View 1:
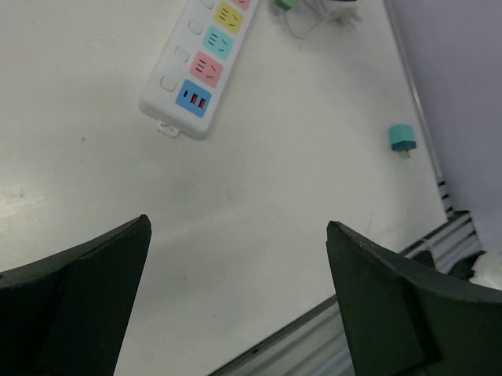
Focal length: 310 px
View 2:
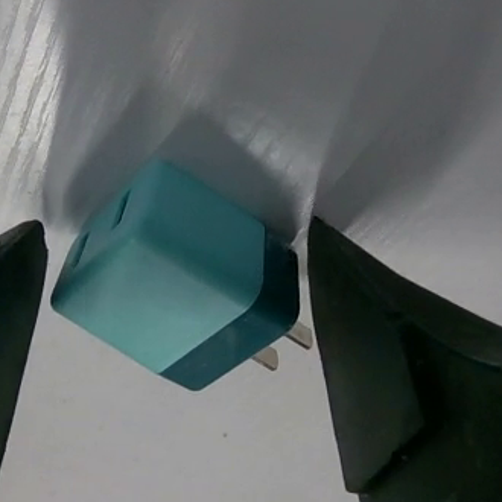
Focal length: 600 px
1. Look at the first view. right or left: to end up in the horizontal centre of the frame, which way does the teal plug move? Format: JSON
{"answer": "left"}
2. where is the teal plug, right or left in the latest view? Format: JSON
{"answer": "left"}
